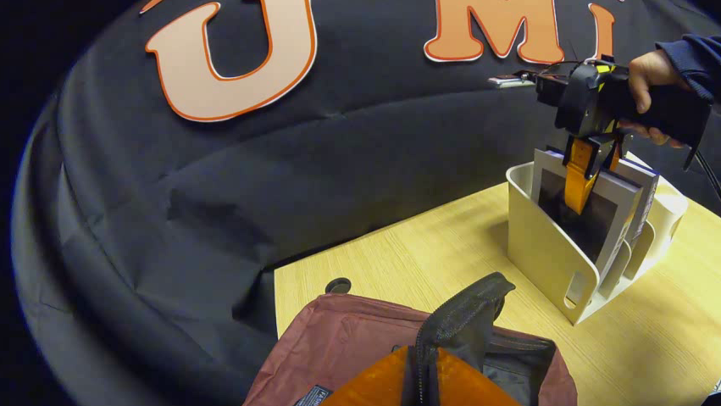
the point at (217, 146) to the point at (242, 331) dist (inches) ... 15.7
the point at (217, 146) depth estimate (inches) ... 17.1
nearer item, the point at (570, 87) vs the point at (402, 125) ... point at (570, 87)
